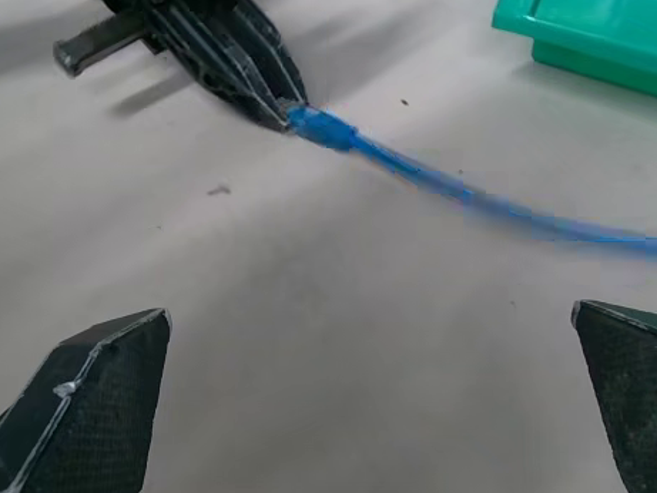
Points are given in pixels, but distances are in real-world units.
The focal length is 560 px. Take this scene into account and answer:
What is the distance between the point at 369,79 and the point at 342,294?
0.378 feet

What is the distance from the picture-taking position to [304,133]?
219mm

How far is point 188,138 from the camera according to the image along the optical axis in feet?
0.739

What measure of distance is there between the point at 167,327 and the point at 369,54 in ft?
0.630

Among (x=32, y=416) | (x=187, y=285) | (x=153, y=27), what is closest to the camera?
(x=32, y=416)

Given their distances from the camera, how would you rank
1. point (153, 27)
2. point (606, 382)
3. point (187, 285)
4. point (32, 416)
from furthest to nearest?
1. point (153, 27)
2. point (187, 285)
3. point (606, 382)
4. point (32, 416)

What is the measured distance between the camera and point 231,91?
0.228 m

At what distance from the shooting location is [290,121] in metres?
0.223

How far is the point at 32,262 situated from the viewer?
7.32 inches

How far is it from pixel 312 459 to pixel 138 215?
0.378ft

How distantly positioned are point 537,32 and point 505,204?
82 millimetres

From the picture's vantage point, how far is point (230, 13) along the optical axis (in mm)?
235

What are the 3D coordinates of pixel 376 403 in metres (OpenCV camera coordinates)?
(0.012, 0.038, 0.136)

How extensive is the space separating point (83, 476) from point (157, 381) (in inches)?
1.15

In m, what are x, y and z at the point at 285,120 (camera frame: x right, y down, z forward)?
(-0.017, -0.050, 0.223)

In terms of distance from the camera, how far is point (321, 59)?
0.842 feet

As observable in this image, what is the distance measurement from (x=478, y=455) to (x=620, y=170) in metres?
0.126

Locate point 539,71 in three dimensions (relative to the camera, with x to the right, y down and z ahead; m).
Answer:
(0.089, -0.073, 0.238)

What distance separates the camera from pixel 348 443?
0.413 feet

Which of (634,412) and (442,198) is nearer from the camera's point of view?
(634,412)

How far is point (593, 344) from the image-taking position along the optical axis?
0.097 metres

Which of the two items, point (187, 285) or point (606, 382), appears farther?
point (187, 285)

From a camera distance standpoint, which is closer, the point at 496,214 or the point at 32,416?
the point at 32,416
